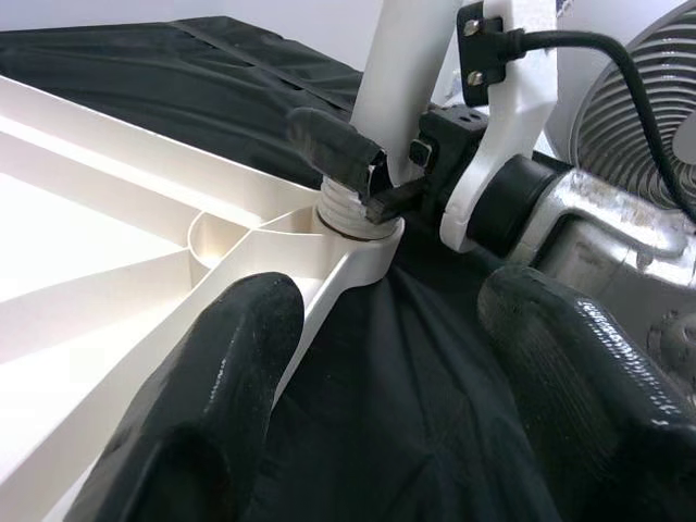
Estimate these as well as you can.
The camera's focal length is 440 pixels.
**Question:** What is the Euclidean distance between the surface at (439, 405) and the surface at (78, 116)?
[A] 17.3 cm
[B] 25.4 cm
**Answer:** B

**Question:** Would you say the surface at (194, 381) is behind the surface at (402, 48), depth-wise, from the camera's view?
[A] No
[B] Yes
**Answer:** A

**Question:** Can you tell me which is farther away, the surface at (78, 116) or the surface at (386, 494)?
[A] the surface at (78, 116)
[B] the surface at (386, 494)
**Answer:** A

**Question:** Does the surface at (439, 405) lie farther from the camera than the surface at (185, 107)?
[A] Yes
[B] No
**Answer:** B

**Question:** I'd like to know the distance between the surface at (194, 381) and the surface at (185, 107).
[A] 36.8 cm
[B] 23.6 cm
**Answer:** A

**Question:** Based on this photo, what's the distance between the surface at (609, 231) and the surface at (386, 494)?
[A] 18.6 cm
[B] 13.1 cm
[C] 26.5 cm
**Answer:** B

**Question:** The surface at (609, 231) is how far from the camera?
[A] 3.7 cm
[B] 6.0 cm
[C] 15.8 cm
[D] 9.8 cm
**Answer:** C

